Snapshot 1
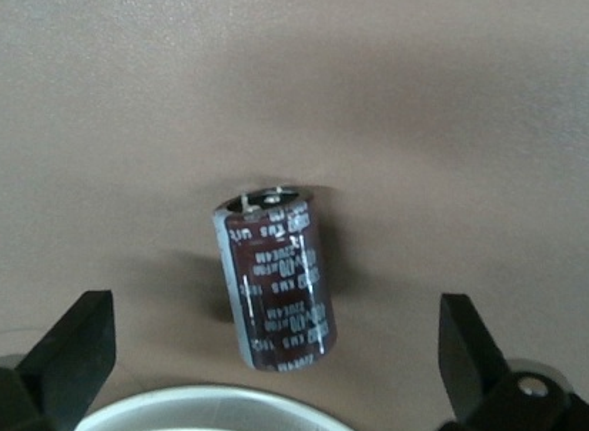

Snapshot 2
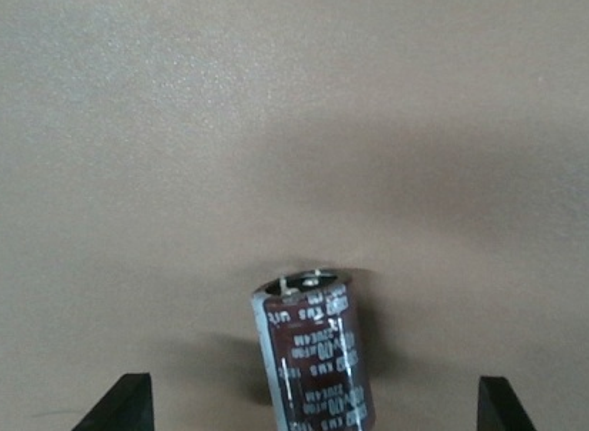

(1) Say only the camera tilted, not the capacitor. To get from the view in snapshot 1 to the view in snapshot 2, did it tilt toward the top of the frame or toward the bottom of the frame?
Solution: Toward the top of the frame.
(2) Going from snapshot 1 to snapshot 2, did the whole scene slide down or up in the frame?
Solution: Down.
